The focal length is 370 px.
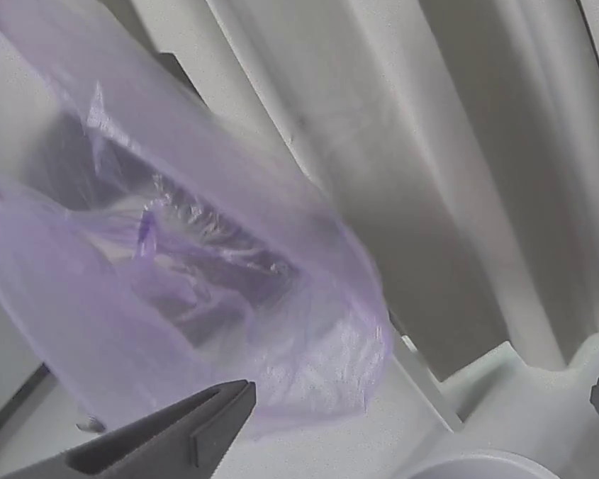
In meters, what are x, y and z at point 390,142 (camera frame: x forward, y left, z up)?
(0.484, -0.122, 0.134)

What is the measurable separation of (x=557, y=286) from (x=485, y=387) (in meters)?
0.263

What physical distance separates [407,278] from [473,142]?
0.264 metres

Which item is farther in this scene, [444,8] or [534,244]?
[534,244]

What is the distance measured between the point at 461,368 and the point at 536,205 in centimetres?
38.1

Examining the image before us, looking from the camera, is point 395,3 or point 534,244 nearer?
point 395,3

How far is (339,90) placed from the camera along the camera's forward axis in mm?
459

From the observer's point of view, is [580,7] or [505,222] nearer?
[580,7]

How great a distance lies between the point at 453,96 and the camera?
341 mm

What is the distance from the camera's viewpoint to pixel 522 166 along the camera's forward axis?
37.4 cm

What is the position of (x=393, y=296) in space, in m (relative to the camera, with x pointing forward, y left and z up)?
(0.572, -0.147, -0.093)

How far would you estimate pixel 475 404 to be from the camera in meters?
0.579

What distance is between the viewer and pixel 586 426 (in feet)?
1.324

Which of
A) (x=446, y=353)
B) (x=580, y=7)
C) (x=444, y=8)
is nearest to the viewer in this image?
(x=580, y=7)

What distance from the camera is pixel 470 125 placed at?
0.345 metres

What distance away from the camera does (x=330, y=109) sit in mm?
468

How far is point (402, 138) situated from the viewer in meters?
0.482

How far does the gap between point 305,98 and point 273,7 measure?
125 millimetres

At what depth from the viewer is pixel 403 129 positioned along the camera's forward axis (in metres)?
0.477

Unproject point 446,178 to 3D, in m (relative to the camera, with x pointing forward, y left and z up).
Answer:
(0.472, -0.201, 0.085)

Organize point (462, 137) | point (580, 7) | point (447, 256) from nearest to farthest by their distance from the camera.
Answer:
point (580, 7), point (462, 137), point (447, 256)

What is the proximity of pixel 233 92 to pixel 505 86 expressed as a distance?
44.8 cm

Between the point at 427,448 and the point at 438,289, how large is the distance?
29.1 centimetres
